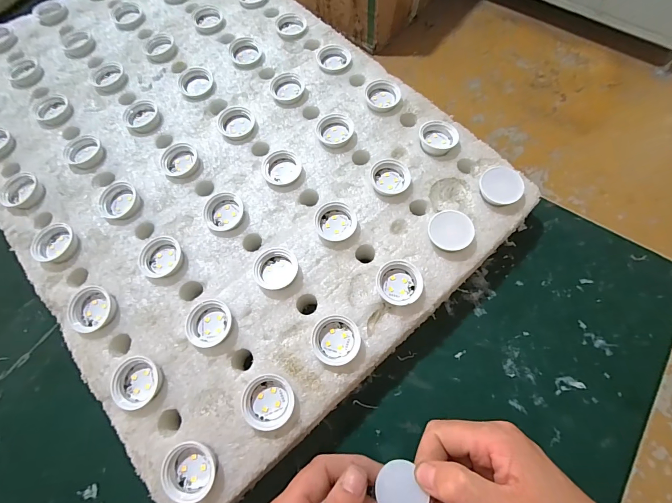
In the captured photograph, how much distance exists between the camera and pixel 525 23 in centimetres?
160.3

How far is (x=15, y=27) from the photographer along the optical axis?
0.404m

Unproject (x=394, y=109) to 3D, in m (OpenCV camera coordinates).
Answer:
(0.057, -0.136, 0.334)

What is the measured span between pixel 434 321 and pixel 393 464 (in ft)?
0.374

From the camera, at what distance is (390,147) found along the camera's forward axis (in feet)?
1.044

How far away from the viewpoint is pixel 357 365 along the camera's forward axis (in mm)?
249

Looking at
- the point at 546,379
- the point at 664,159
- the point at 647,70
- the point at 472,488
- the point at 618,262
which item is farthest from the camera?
the point at 647,70

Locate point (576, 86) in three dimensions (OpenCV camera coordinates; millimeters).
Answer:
(975, -671, 1412)

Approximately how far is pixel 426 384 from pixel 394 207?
0.146 metres

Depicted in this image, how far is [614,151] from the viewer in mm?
1229

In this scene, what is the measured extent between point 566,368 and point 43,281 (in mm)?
425

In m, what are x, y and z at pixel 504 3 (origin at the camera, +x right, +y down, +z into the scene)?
(0.772, -1.137, 1.598)

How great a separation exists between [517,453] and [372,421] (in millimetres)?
104

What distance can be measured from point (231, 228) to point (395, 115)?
0.608 feet

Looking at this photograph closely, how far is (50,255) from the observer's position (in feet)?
0.946

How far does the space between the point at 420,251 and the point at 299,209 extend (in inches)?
4.19

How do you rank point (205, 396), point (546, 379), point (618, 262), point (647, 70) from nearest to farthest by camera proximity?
point (205, 396)
point (546, 379)
point (618, 262)
point (647, 70)

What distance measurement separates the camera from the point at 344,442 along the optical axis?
26.0cm

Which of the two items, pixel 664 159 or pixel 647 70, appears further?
pixel 647 70

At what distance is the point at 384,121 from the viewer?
0.329m

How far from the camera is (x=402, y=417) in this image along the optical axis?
268 millimetres

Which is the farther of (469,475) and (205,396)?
(205,396)
